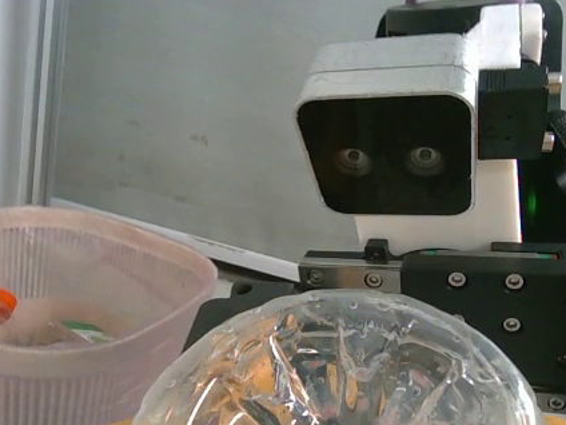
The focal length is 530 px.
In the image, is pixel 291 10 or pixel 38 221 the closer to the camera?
pixel 38 221

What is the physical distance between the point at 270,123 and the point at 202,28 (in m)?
0.163

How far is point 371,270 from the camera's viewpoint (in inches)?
6.47

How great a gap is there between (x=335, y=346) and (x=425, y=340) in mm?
13

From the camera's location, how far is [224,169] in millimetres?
819

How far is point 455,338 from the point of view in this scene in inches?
2.76

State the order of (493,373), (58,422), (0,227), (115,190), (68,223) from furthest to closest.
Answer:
1. (115,190)
2. (68,223)
3. (0,227)
4. (58,422)
5. (493,373)

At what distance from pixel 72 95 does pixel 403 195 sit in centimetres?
79.9

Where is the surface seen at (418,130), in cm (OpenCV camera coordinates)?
(3.2, -1.9, 12.2)

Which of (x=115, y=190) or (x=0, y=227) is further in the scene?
(x=115, y=190)

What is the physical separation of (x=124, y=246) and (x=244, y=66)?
13.18 inches

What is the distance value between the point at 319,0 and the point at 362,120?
668 mm

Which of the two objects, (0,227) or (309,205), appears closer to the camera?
(0,227)

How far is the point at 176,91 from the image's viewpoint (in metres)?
0.806

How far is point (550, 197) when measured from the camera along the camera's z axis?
226 millimetres

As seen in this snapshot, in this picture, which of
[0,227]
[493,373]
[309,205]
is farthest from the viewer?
[309,205]

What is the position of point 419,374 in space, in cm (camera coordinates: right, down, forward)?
(1.8, 2.2, 6.8)

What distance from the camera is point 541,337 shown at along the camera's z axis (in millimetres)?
145

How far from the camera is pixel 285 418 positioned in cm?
6.9

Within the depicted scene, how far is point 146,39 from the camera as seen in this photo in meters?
0.796

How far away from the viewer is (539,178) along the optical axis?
0.753ft

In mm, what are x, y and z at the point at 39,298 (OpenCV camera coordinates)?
(-265, 95, 593)

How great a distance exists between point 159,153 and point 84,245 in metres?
0.278
